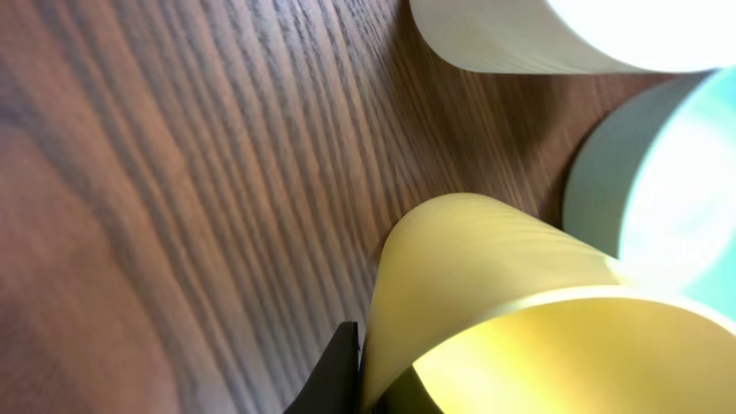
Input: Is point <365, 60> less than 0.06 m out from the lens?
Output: nope
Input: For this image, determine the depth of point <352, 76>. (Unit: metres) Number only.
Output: 0.140
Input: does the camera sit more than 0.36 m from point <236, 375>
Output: nope
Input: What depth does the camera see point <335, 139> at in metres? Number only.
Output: 0.144
